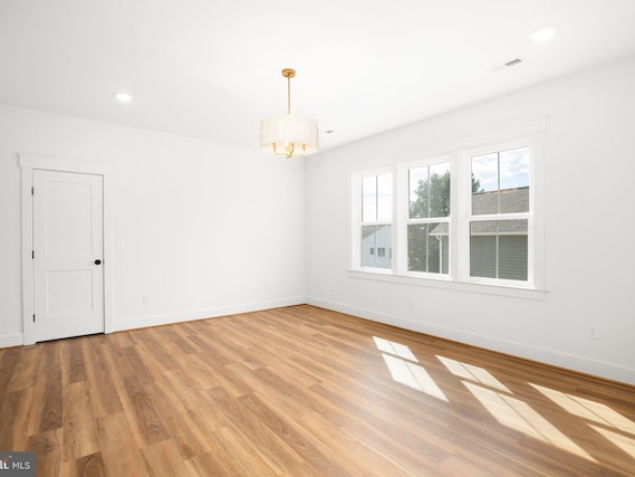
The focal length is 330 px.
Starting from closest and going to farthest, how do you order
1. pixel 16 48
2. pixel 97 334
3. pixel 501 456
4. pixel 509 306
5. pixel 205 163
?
1. pixel 501 456
2. pixel 16 48
3. pixel 509 306
4. pixel 97 334
5. pixel 205 163

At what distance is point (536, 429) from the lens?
87.7 inches

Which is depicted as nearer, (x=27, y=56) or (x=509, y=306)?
(x=27, y=56)

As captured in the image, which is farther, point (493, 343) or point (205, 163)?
point (205, 163)

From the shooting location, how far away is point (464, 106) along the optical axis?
4028mm

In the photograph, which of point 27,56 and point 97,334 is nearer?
point 27,56

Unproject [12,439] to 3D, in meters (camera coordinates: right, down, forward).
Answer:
(-1.91, 1.26, 2.08)

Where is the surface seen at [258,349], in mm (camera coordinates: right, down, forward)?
(-686, 1274, 3847)

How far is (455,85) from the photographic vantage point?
137 inches

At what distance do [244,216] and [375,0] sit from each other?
4.08 m

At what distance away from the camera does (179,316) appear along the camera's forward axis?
5059mm

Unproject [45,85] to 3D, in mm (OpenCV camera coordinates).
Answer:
(-2800, -1570, 3406)

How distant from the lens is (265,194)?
6.00 m

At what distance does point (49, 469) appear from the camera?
180cm

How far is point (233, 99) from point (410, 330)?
3.69 metres

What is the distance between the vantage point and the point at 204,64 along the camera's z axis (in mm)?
3028

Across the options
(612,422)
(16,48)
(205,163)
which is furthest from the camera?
(205,163)

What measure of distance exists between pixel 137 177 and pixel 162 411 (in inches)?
137

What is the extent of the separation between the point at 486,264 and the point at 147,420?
3.71 meters

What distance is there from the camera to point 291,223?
634 cm

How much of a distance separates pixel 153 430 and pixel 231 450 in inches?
23.8

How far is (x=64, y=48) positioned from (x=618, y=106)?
4.78m

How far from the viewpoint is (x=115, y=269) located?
15.0 ft
